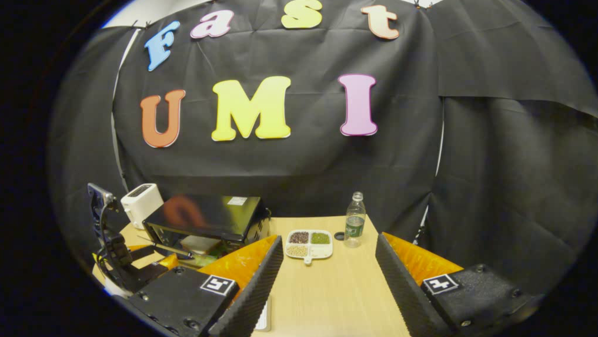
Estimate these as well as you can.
(1) State how much farther from the camera pixel 267,29 is than pixel 337,296. In m, please. Just the number.
Solution: 0.249
(2) Depth of pixel 305,235 from the viewer? In m, please. Just the number.
Solution: 0.635
(3) Is pixel 290,145 out past 2 m from the camera?
Solution: No
